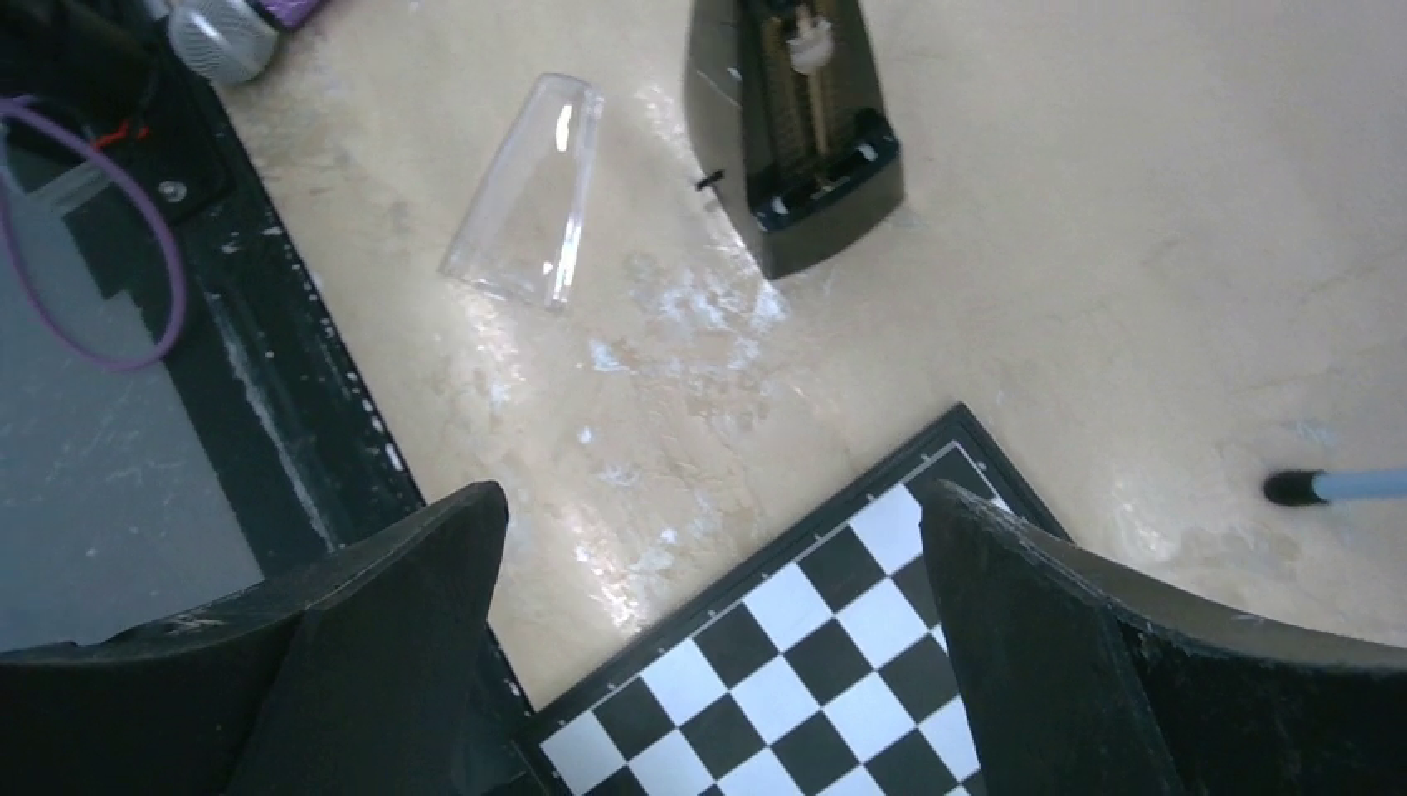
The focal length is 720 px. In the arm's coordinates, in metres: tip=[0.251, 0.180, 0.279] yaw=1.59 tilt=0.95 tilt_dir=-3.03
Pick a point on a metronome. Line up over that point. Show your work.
Metronome: pixel (793, 140)
Where the gripper would land: (768, 512)
Offset right in the picture ≈ 0.017 m
Offset up in the picture ≈ 0.162 m
Picture right, in the arm's axes = (cos(yaw), sin(yaw)) = (cos(1.59), sin(1.59)) = (-0.019, 1.000)
Picture up, in the arm's axes = (-sin(yaw), cos(yaw)) = (-1.000, -0.019)
Move = offset right * picture right + offset up * picture up = 0.017 * (-0.019, 1.000) + 0.162 * (-1.000, -0.019) = (-0.162, 0.014) m
Goal = tip + move = (0.251, 0.180) + (-0.162, 0.014) = (0.089, 0.194) m
Distance to move = sqrt((-0.162)^2 + 0.014^2) = 0.163 m
Lined up before the move (within 0.02 m)? 0.163 >= 0.02, so no
